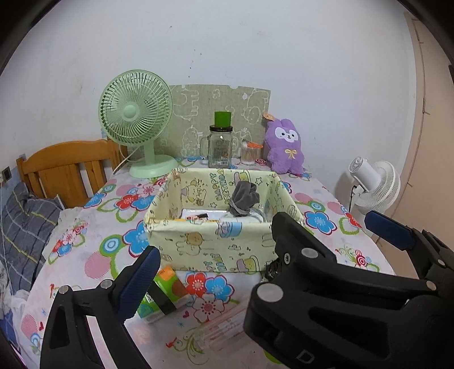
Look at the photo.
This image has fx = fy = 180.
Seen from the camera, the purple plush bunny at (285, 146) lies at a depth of 554 millimeters.
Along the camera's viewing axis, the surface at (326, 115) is 617 millimeters out.
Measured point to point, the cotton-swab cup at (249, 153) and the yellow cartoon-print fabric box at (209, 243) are 461 millimeters apart.
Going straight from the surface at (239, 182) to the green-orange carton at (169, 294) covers 219 millimeters.
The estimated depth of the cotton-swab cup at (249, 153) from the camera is 599 millimeters.
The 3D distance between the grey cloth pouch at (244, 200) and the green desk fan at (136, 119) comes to 342 millimeters.
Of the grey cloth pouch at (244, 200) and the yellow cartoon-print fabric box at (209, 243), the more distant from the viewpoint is the grey cloth pouch.
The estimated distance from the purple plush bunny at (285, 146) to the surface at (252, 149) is 117 millimeters.
